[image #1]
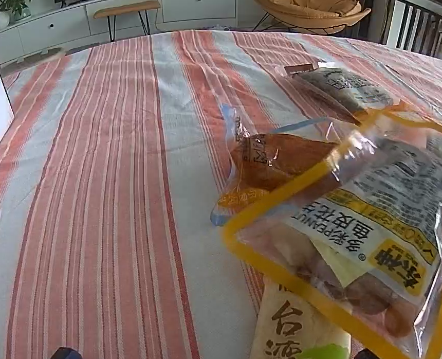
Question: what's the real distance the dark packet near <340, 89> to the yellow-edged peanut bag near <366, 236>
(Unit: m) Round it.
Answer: About 0.18 m, straight-line.

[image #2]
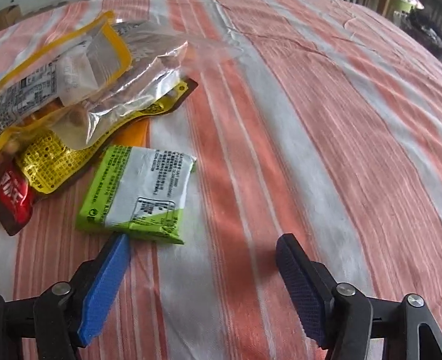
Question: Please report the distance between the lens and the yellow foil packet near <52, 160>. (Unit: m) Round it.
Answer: 0.13 m or so.

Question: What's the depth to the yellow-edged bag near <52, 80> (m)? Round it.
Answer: 0.11 m.

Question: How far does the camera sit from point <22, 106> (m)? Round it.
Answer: It's 0.11 m away.

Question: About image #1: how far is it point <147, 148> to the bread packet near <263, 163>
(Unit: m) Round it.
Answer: Estimated: 0.08 m.

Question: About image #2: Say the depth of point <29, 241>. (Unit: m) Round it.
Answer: Close to 0.12 m.

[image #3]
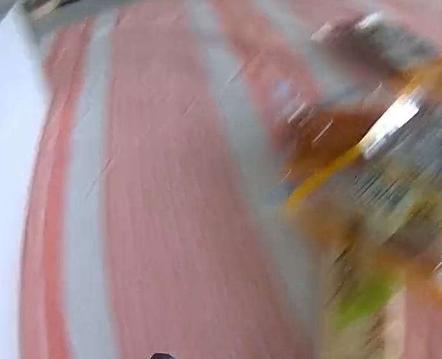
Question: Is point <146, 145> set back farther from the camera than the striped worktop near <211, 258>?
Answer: yes

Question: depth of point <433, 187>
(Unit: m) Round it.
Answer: The depth is 0.16 m.

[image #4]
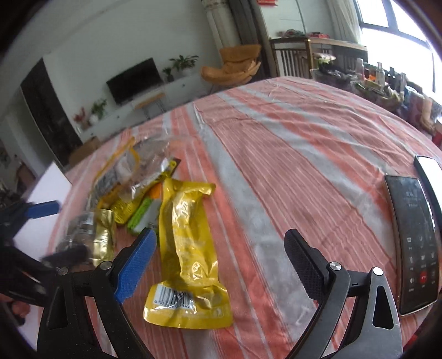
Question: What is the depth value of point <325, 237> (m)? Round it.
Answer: Maybe 0.13 m.

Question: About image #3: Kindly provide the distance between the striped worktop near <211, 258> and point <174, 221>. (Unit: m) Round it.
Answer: 0.03 m

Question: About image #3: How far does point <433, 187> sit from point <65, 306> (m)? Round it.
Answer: It's about 0.20 m.

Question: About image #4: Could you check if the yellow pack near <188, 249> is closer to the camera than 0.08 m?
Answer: no

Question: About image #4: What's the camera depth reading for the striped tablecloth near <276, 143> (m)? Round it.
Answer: 0.24 m, roughly.

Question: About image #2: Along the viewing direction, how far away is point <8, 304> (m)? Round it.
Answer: I'd estimate 0.06 m.

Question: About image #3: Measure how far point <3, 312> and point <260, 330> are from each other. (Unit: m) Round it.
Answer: My estimate is 0.14 m.

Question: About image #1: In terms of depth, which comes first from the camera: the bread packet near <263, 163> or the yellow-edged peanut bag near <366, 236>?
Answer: The yellow-edged peanut bag, I think.

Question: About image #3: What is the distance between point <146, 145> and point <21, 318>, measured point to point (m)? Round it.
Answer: Approximately 0.14 m.

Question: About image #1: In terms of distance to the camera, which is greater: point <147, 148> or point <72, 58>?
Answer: Point <72, 58>, by depth.

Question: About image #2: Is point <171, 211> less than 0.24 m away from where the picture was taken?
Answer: yes

